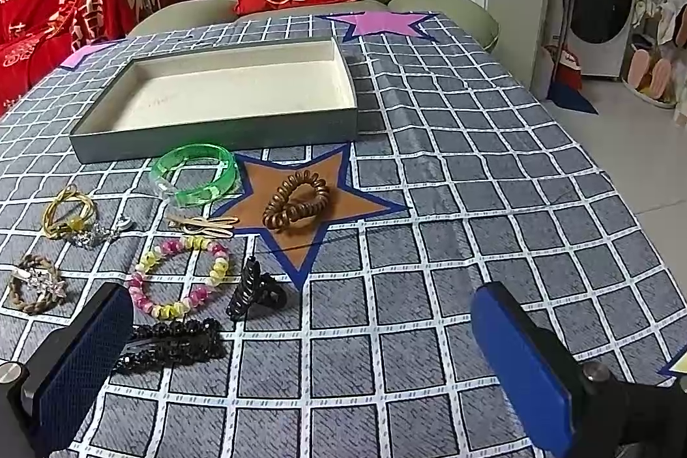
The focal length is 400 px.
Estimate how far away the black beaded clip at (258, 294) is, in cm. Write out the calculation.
True span ≈ 3.1 cm
Edges: (236, 286), (284, 305)
Apparent span = sqrt((284 - 236)^2 + (305 - 286)^2) = 52 px
Depth = focal length * true span / apparent span = 400 * 3.1 / 52 = 23.8 cm
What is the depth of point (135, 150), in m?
0.367
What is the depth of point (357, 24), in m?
0.662
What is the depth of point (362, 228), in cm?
28.1
